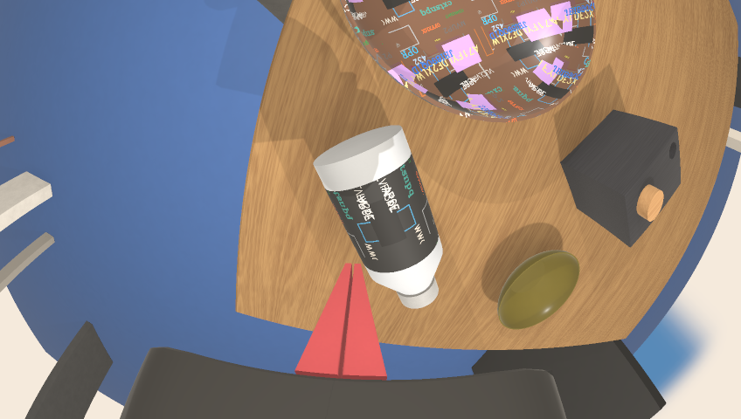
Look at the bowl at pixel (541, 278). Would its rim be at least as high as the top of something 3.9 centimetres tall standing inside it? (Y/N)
N
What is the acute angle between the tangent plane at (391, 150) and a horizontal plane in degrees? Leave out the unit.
37
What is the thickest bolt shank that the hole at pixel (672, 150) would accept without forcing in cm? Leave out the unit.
1.4
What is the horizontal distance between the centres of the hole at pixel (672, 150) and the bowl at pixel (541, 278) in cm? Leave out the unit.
16.6
